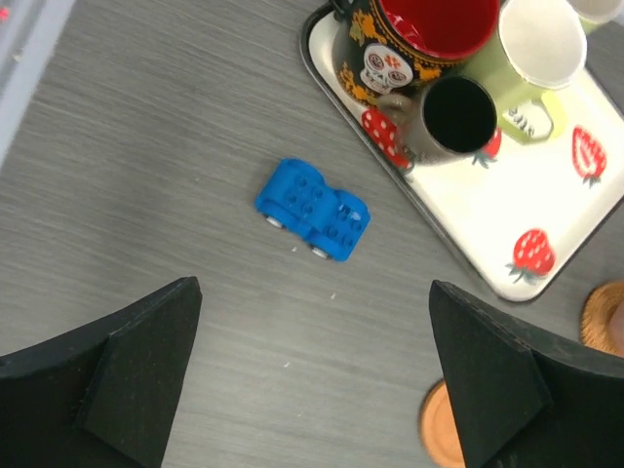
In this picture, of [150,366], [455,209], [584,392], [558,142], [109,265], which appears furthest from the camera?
[558,142]

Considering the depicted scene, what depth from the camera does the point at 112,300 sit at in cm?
34.4

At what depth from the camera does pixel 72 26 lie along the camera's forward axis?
35.5 cm

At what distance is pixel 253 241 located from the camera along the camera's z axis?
37.4cm

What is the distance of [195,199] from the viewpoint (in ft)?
1.20

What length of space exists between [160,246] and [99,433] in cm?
28.8

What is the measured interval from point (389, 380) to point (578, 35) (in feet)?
1.10

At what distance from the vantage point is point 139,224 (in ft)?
1.16

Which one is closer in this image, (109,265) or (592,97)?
(109,265)

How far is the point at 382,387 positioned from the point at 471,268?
0.14 metres

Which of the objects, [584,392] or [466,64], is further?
[466,64]

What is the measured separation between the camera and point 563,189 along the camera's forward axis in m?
0.45

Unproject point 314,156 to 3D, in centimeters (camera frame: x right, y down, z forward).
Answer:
(0.3, -7.2, 39.3)

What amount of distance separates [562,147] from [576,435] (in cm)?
47.5

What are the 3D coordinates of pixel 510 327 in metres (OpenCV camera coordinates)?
(0.046, 0.021, 0.096)

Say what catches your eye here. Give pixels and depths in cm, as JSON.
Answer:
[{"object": "small black mug", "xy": [458, 115], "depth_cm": 35.8}]

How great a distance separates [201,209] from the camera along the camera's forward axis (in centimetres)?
36.6

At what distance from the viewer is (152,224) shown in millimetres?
356
